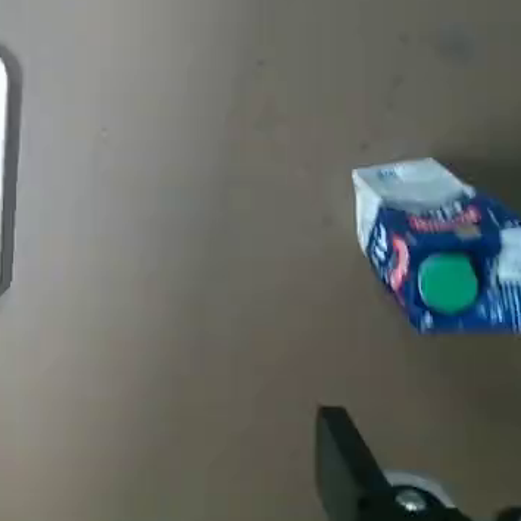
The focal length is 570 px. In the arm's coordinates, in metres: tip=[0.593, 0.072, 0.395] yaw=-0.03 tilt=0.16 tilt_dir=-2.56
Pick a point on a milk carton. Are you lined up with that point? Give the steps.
Milk carton: at (449, 268)
Where the gripper would land: (229, 186)
Gap right in the image ≈ 0.141 m
Gap up in the image ≈ -0.018 m
Image right, in the arm's axes = (cos(yaw), sin(yaw)) = (cos(-0.03), sin(-0.03)) = (1.000, -0.030)
Image up, in the arm's axes = (-sin(yaw), cos(yaw)) = (0.030, 1.000)
Move = gap right × image right + gap up × image up = 0.141 × (1.000, -0.030) + (-0.018) × (0.030, 1.000) = (0.140, -0.022) m
Target = tip + move = (0.593, 0.072) + (0.140, -0.022) = (0.733, 0.050) m
Distance to move = √(0.140² + (-0.022)²) = 0.142 m
Lined up (within 0.02 m)? 0.142 ≥ 0.02, so no
